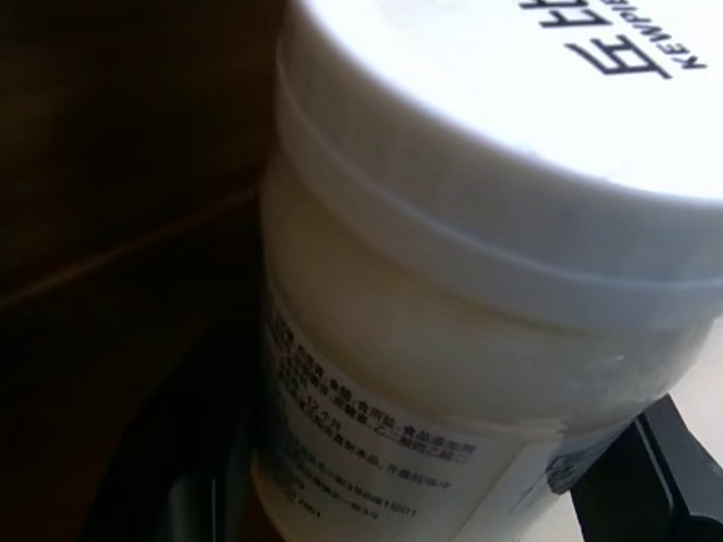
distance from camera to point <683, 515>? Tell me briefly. The camera is separated from point <683, 515> by 6.6 centimeters.
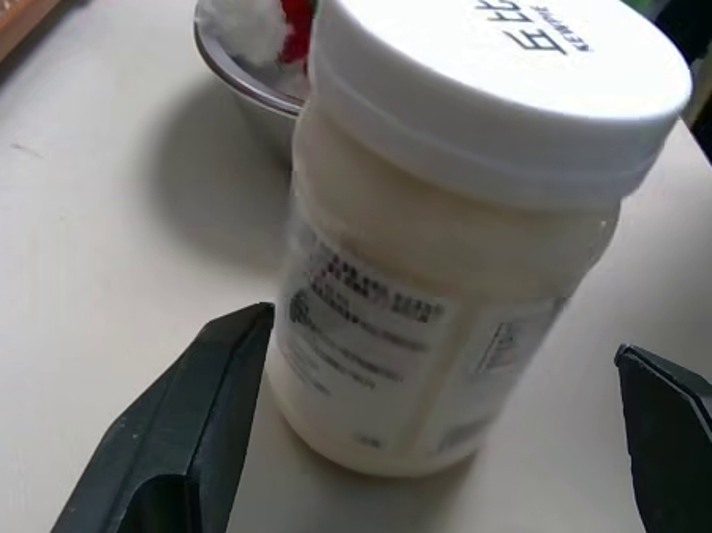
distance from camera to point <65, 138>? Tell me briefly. The camera is separated from point <65, 138> by 22.0 centimeters.
